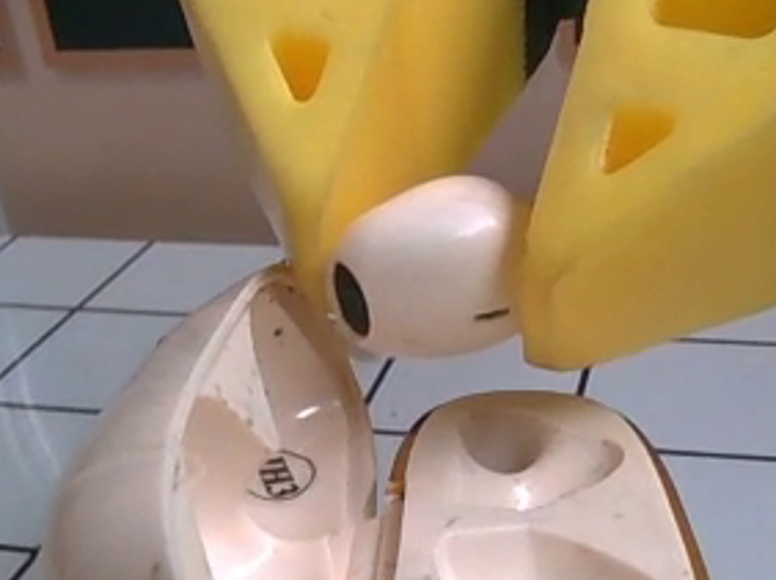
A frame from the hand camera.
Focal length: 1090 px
Which word wrongly describes where the pale beige curved plastic earbud located at (425,265) is relative to the lid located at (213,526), right or left?
=> Left.
Measuring sideways from the lid, which edge of the frame, left or right, could a ruler reach only in the longest distance?
=> Right.
